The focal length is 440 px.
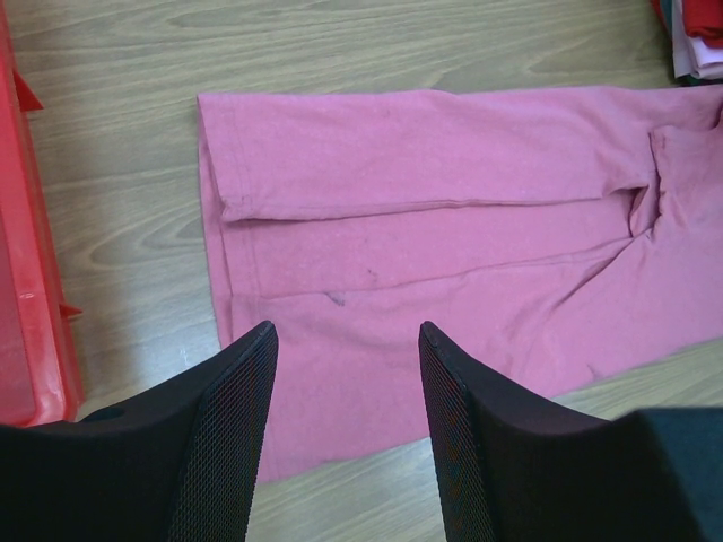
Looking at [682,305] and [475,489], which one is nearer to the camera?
[475,489]

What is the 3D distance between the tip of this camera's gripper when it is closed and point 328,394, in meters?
0.170

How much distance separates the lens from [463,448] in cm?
8.3

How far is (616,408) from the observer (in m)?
0.364

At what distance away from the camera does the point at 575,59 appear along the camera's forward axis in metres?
0.435

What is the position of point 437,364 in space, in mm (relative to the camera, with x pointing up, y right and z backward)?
(-22, 18, -112)

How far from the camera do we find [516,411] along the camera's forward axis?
2.97 inches

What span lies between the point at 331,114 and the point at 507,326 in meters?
0.218

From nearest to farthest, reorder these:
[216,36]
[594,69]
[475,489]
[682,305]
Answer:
[475,489] < [216,36] < [682,305] < [594,69]

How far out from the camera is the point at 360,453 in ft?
0.997

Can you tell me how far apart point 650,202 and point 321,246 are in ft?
1.014

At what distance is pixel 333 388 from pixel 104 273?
0.567 ft

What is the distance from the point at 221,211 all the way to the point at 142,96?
108 millimetres

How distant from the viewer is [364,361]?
317 millimetres

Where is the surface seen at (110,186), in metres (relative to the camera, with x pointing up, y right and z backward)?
(0.062, -0.178, -0.306)

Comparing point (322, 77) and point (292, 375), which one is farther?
point (322, 77)

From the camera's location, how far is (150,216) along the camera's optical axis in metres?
0.308

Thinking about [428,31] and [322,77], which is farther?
[428,31]

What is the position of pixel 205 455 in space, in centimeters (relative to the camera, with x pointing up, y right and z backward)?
(-3.4, -3.0, -8.2)

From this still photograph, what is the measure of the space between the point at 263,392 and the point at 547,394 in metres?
0.283

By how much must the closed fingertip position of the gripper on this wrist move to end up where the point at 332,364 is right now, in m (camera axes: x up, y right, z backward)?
(-0.043, -0.016, -0.162)

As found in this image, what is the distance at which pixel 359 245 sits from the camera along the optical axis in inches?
13.26

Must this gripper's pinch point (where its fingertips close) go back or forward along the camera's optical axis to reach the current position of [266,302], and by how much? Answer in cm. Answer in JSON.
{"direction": "forward", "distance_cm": 15.6}

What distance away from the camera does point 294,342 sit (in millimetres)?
307

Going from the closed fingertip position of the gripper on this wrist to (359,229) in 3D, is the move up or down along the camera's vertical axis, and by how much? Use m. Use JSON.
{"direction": "up", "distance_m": 0.054}

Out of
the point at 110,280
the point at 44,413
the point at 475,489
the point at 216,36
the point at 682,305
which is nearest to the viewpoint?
the point at 475,489

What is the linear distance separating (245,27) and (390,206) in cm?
18.8
